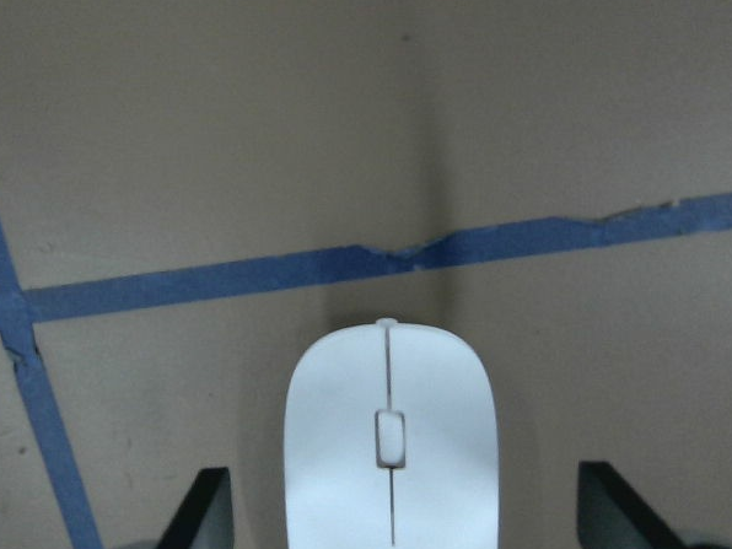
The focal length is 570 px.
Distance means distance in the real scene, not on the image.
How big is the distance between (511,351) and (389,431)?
0.043 metres

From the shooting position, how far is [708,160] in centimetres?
15.0

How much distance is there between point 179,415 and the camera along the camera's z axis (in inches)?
6.76

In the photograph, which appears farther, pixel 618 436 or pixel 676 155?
pixel 618 436

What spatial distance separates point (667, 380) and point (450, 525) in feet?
0.249

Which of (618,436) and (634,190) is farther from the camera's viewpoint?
(618,436)

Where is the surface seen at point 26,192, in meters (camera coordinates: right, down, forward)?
(-0.092, -0.022, 0.153)

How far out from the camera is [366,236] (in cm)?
15.6

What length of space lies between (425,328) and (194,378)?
2.78 inches

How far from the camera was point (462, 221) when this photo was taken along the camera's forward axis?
0.508 ft

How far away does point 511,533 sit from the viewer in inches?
7.17

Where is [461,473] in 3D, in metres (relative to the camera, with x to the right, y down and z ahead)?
(0.025, 0.052, 0.151)

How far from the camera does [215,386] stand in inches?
6.65

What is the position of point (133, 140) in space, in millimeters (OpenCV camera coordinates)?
(-61, -35, 149)

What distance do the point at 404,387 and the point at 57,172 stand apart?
109mm

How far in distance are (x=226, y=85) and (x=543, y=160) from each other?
0.277 ft

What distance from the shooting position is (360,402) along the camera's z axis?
5.86 inches

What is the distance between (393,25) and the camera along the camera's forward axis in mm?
141

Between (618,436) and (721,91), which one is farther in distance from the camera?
(618,436)

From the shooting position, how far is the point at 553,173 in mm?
151

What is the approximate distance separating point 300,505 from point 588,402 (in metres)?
0.088
